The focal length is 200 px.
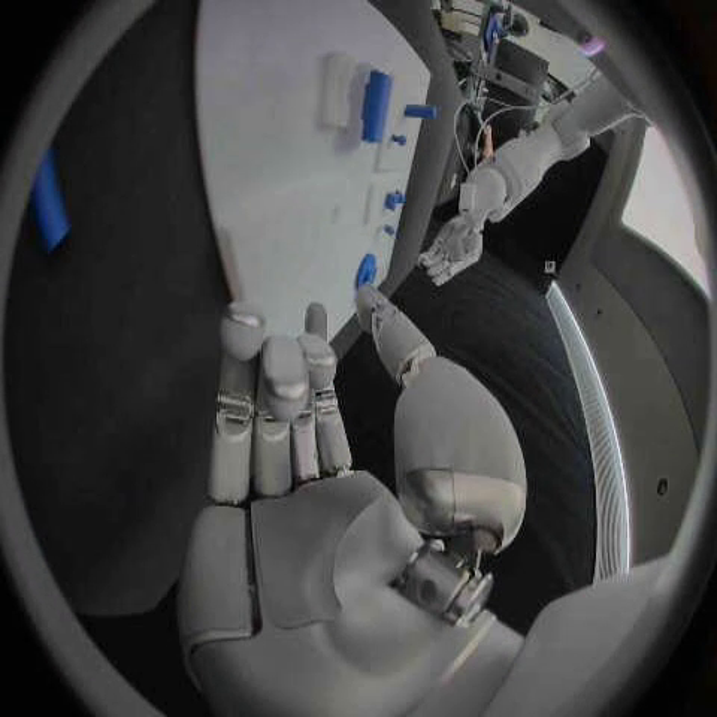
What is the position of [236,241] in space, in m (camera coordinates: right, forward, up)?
(-0.091, 0.132, 0.073)

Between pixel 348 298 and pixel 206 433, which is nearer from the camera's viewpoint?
pixel 206 433

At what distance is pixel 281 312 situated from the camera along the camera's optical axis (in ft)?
0.699

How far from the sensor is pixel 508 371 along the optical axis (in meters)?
1.063

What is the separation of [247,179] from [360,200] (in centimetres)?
17.0

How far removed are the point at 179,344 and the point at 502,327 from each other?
5.840 feet

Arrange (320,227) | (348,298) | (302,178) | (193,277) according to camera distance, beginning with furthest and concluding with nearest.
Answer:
(348,298) → (320,227) → (302,178) → (193,277)

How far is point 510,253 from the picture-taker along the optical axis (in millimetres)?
2127

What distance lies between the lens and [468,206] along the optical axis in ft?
1.128

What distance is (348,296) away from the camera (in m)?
0.354

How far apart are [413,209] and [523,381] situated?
1.195 metres

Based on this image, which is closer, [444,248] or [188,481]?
[188,481]

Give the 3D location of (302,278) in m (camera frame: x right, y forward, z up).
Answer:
(-0.058, 0.219, 0.072)

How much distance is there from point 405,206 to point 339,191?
28.9 cm

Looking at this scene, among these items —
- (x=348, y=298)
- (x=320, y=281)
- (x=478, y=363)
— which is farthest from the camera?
(x=478, y=363)

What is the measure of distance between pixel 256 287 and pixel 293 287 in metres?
0.052

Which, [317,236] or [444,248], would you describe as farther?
[444,248]

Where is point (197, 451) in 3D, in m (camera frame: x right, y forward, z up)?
(-0.175, 0.177, -0.086)

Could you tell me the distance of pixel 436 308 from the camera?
1.253 metres

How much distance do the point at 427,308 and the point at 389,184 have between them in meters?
1.038

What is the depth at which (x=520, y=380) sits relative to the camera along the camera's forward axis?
3.411ft

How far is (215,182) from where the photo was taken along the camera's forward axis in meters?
0.096

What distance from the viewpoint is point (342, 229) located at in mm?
241
